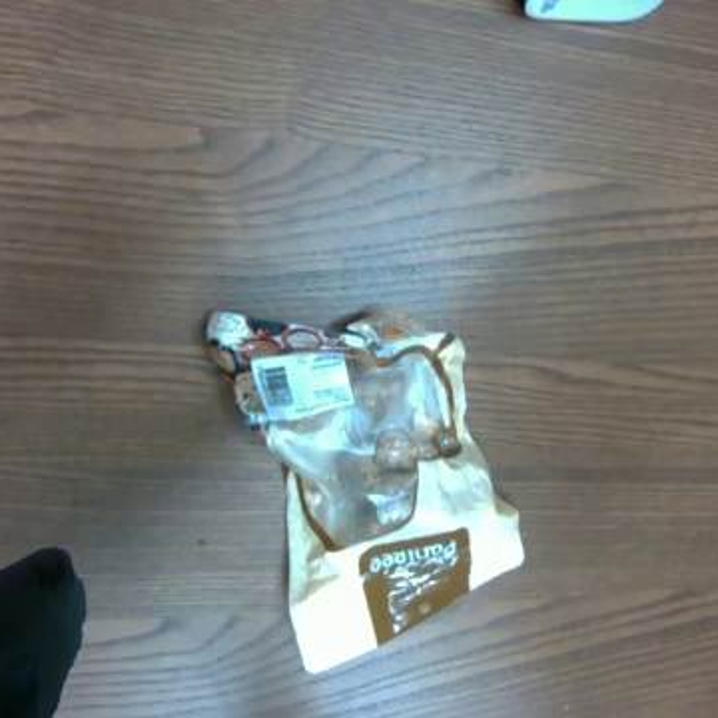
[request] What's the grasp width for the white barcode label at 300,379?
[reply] Looks like 46 millimetres.
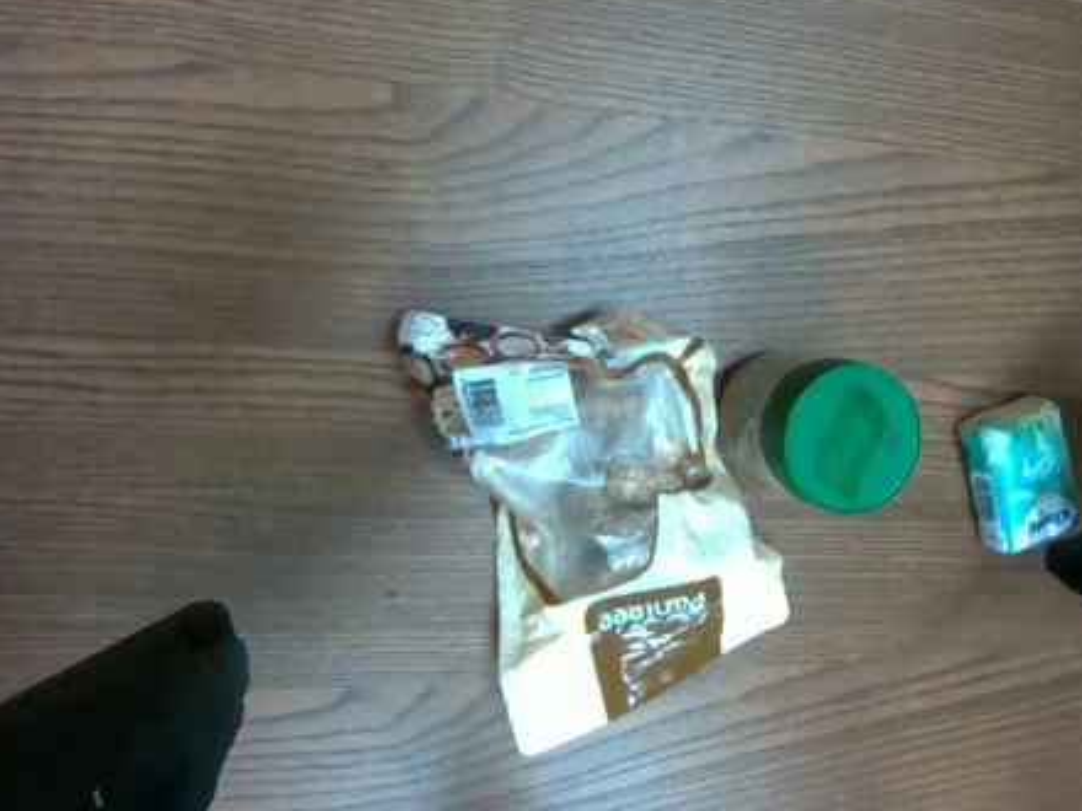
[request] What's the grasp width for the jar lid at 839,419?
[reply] Looks like 71 millimetres.
